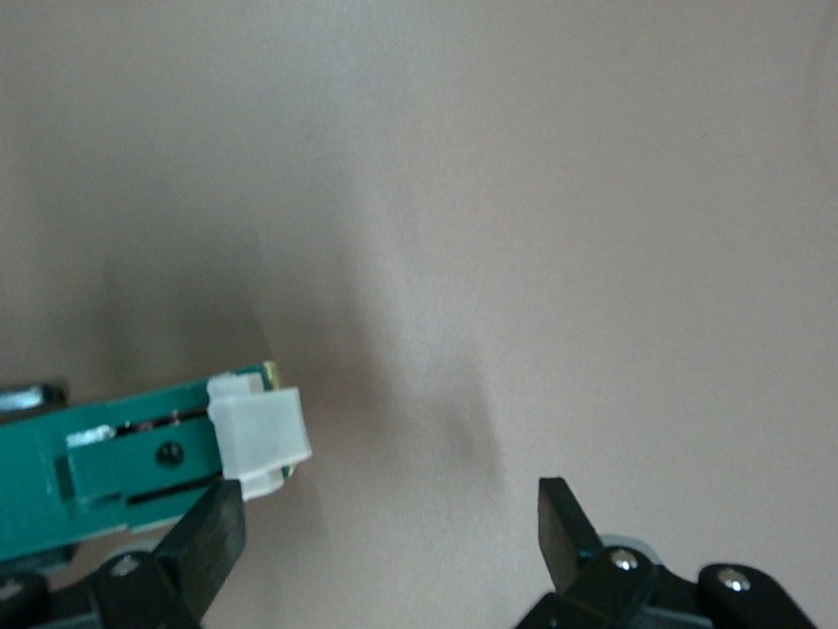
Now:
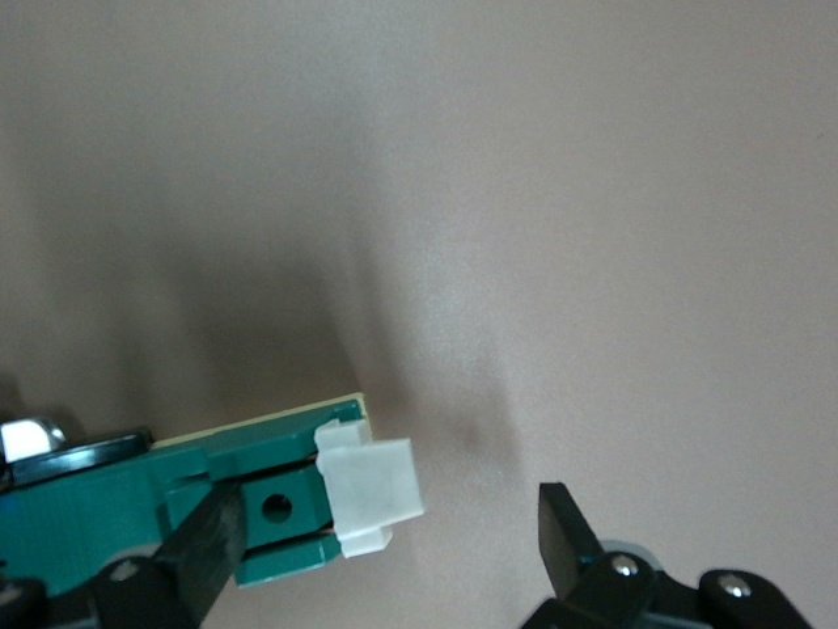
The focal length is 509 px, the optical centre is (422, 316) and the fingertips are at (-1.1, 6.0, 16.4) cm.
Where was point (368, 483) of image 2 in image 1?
[255, 429]
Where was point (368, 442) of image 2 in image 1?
[258, 391]
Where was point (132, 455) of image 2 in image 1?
[42, 411]
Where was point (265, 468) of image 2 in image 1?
[159, 417]
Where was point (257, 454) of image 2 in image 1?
[152, 403]
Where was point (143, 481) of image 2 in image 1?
[46, 434]
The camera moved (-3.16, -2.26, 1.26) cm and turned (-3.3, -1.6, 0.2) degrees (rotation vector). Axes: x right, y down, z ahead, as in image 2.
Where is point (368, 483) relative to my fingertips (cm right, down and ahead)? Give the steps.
Same point in image 1: (255, 429)
Lens distortion: small
Without the rotation = (255, 429) rotated by (3.3, 1.6, -0.2) degrees = (273, 398)
Parallax in x = 273 - 368 = -95 px
Pixels from centre = 273 - 422 = -149 px
Depth = (focal length * move right - pixels from centre * move ahead) / parallax = (509 * (-3.16) - (-149) * 1.26) / (-95) = (-1608.44 - (-187.74)) / (-95) = -1420.7 / (-95) = 15.0 cm
Right of the camera = (x - centre x) * depth / focal length = (368 - 422) * 15.0 / 509 = -1.6 cm
Down from the camera = (y - centre y) * depth / focal length = (483 - 316) * 15.0 / 509 = 4.9 cm
From the fingertips = (right, down, depth) - fingertips = (-1.6, 4.9, 15.0) - (-1.1, 6.0, 16.4) = (-0.5, -1.1, -1.4) cm
Would closing now pinch that exact spot? maybe
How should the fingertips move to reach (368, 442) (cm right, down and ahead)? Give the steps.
Same point in image 1: (258, 391)
Lens distortion: small
Without the rotation = (258, 391) rotated by (3.3, 1.6, -0.2) degrees = (275, 361)
Parallax in x = 275 - 368 = -93 px
Pixels from centre = 275 - 422 = -147 px
Depth = (focal length * move right - pixels from centre * move ahead) / parallax = (509 * (-3.16) - (-147) * 1.26) / (-93) = (-1608.44 - (-185.22)) / (-93) = -1423.22 / (-93) = 15.3 cm
Right of the camera = (x - centre x) * depth / focal length = (368 - 422) * 15.3 / 509 = -1.6 cm
Down from the camera = (y - centre y) * depth / focal length = (442 - 316) * 15.3 / 509 = 3.8 cm
From the fingertips = (right, down, depth) - fingertips = (-1.6, 3.8, 15.3) - (-1.1, 6.0, 16.4) = (-0.5, -2.2, -1.1) cm
Would closing now pinch that exact spot? no
